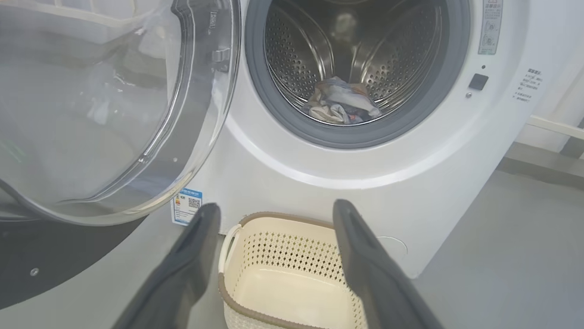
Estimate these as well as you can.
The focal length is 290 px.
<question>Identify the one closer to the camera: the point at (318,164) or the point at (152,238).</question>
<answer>The point at (318,164)</answer>
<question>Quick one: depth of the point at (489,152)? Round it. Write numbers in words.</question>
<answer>Forty-seven centimetres</answer>
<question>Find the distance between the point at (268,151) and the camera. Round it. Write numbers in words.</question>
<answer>Fifty-three centimetres</answer>
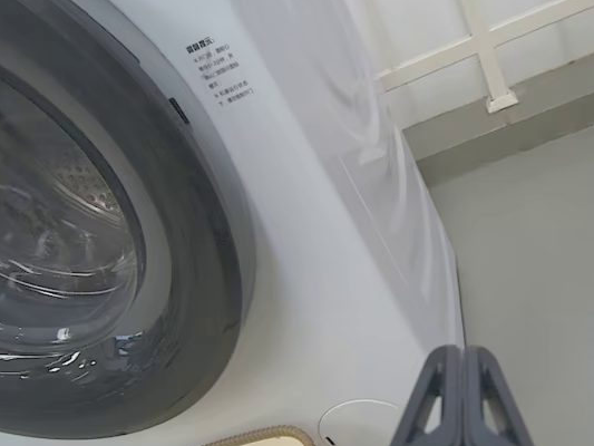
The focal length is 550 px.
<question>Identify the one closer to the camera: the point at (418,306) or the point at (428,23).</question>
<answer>The point at (418,306)</answer>
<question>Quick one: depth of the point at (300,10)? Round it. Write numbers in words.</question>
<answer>Fifty-four centimetres</answer>
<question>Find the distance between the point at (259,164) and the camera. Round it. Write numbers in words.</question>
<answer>Forty-six centimetres</answer>
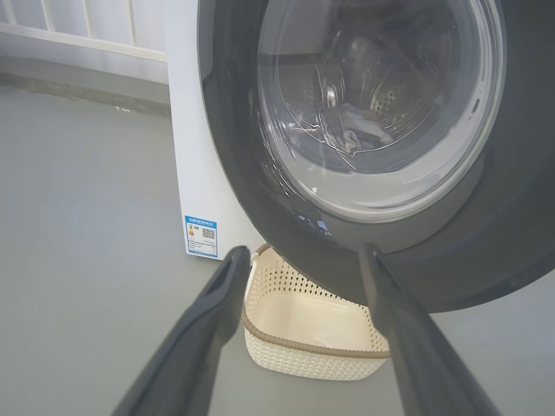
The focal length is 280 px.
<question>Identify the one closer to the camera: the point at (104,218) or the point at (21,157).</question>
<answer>The point at (104,218)</answer>
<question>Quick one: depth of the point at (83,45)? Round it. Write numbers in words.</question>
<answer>One hundred twenty-two centimetres</answer>
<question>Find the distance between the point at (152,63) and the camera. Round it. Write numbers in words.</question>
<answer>One hundred twenty-four centimetres</answer>
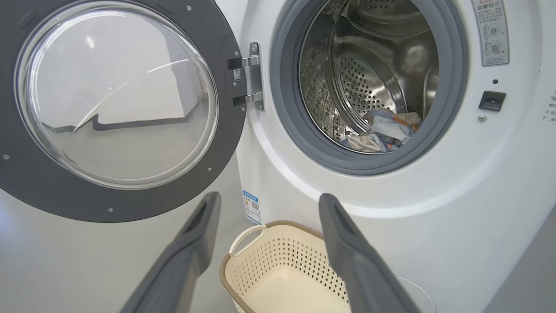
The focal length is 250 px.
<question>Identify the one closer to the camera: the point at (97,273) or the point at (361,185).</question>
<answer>The point at (361,185)</answer>
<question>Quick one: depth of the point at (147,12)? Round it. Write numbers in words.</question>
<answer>Thirty-five centimetres</answer>
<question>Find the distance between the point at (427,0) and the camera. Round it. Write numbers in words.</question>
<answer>Twenty-nine centimetres</answer>
